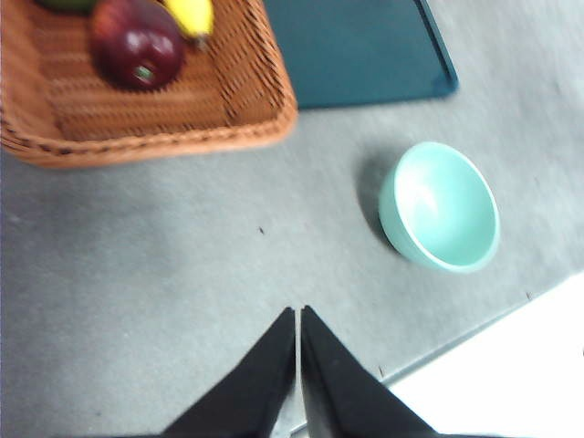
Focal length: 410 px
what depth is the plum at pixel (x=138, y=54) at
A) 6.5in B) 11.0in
B) 11.0in
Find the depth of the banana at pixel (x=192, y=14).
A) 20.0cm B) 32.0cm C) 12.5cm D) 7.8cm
B) 32.0cm
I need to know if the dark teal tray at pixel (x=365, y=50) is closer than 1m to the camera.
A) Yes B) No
A) Yes
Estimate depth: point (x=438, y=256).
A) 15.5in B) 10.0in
A) 15.5in
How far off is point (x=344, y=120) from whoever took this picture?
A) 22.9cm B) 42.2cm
B) 42.2cm
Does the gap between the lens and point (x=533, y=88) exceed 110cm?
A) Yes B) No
B) No
